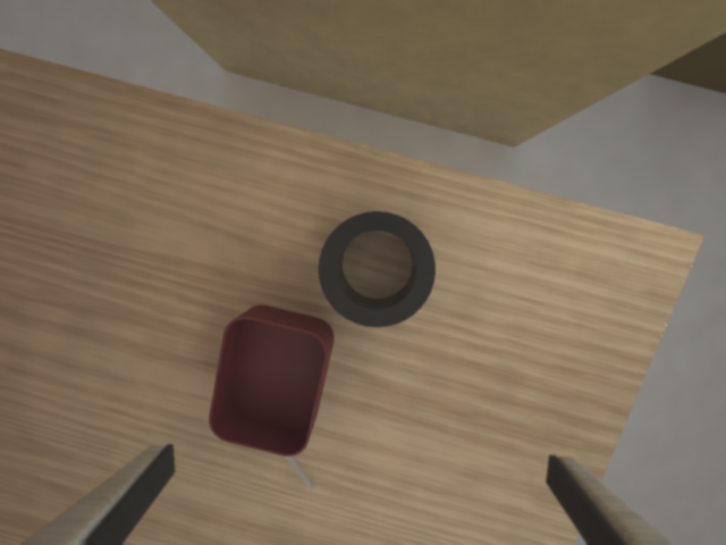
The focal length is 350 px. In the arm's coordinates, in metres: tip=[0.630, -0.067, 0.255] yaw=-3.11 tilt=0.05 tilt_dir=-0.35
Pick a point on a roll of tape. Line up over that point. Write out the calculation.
Roll of tape: pixel (364, 304)
Spot straight below the gripper: (377, 279)
Gap right in the picture ~ -0.011 m
Gap up in the picture ~ -0.020 m
Picture right, in the arm's axes = (cos(yaw), sin(yaw)) = (cos(-3.11), sin(-3.11)) = (-1.000, -0.032)
Picture up, in the arm's axes = (-sin(yaw), cos(yaw)) = (0.032, -1.000)
Move = gap right * picture right + gap up * picture up = -0.011 * (-1.000, -0.032) + (-0.020) * (0.032, -1.000) = (0.010, 0.020) m
New position = tip + move = (0.630, -0.067) + (0.010, 0.020) = (0.640, -0.047) m
Distance to move = sqrt(0.010**2 + 0.020**2) = 0.022 m
Already lined up (within 0.02 m)? 0.022 >= 0.02, so no
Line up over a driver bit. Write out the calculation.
Driver bit: pixel (301, 471)
Spot straight below the gripper: (377, 279)
Gap right in the picture ~ -0.082 m
Gap up in the picture ~ -0.235 m
Picture right, in the arm's axes = (cos(yaw), sin(yaw)) = (cos(-3.11), sin(-3.11)) = (-1.000, -0.032)
Picture up, in the arm's axes = (-sin(yaw), cos(yaw)) = (0.032, -1.000)
Move = gap right * picture right + gap up * picture up = -0.082 * (-1.000, -0.032) + (-0.235) * (0.032, -1.000) = (0.074, 0.238) m
New position = tip + move = (0.630, -0.067) + (0.074, 0.238) = (0.704, 0.171) m
Distance to move = sqrt(0.074**2 + 0.238**2) = 0.249 m
Already lined up (within 0.02 m)? 0.249 >= 0.02, so no
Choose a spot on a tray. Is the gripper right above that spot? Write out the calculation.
Tray: pixel (270, 379)
Spot straight below the gripper: (377, 279)
Gap right in the picture ~ -0.119 m
Gap up in the picture ~ -0.121 m
Picture right, in the arm's axes = (cos(yaw), sin(yaw)) = (cos(-3.11), sin(-3.11)) = (-1.000, -0.032)
Picture up, in the arm's axes = (-sin(yaw), cos(yaw)) = (0.032, -1.000)
Move = gap right * picture right + gap up * picture up = -0.119 * (-1.000, -0.032) + (-0.121) * (0.032, -1.000) = (0.115, 0.125) m
New position = tip + move = (0.630, -0.067) + (0.115, 0.125) = (0.745, 0.058) m
Distance to move = sqrt(0.115**2 + 0.125**2) = 0.170 m
Lined up (within 0.02 m)? 0.170 >= 0.02, so no
